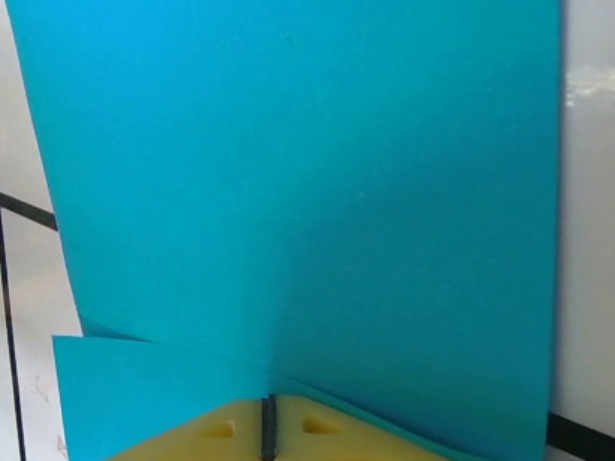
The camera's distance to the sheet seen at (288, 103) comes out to 8 cm.
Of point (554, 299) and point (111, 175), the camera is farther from point (111, 175).
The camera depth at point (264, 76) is 8 cm.
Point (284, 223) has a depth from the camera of 9 cm.
